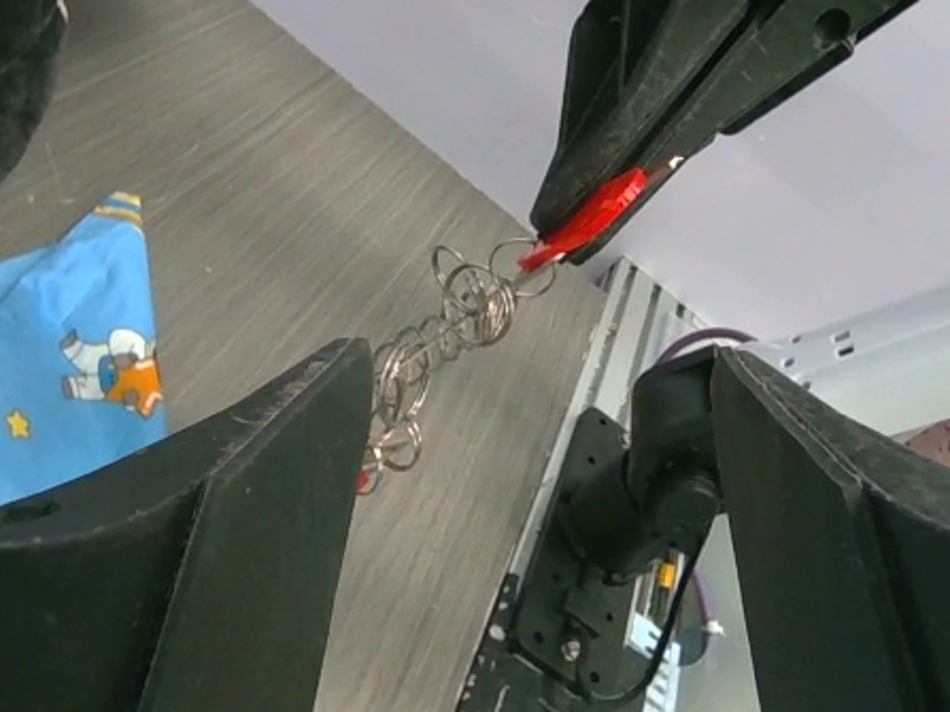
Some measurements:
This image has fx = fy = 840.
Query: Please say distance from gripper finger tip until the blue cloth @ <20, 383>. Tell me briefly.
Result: The separation between the fingertips and the blue cloth @ <20, 383> measures 30.2 centimetres.
